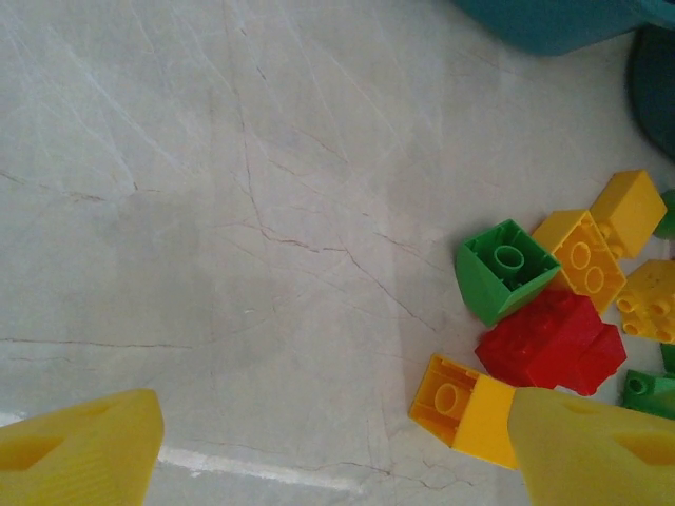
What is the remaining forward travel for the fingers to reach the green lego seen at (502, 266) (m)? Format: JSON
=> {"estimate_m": 0.089}
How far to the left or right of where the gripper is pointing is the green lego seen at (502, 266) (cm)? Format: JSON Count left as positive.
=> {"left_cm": -7.3}
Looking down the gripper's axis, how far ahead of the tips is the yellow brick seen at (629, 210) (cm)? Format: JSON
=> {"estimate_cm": 13.7}
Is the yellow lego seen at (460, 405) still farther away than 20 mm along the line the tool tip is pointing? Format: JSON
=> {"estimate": true}
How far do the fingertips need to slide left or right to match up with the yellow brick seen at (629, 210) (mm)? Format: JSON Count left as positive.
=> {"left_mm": -158}
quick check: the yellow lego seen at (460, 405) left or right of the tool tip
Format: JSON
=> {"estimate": "right"}
